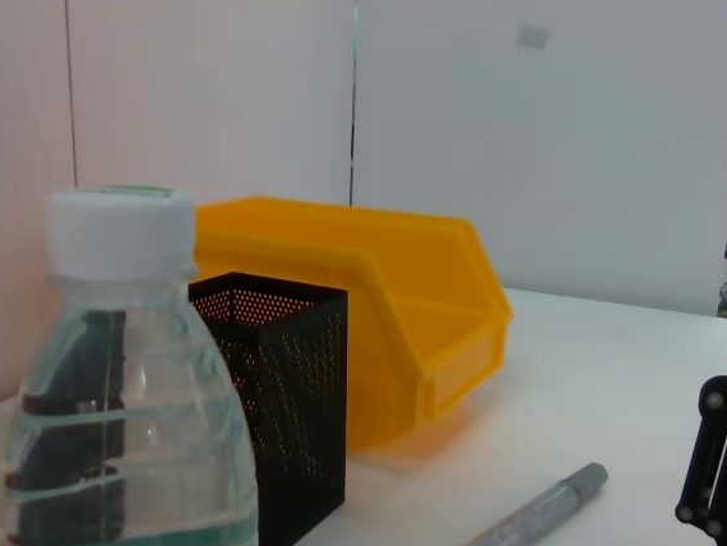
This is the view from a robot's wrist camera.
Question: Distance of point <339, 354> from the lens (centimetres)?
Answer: 36.4 cm

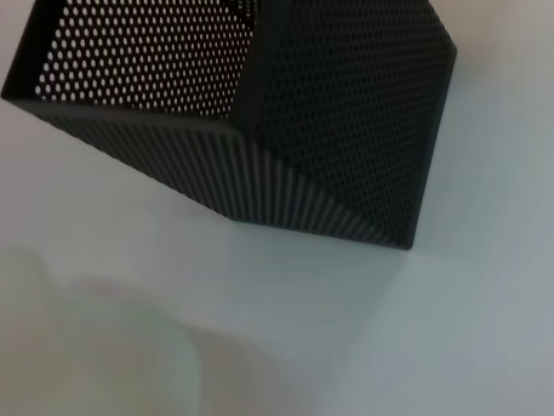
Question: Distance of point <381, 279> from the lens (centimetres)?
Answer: 23.7 cm

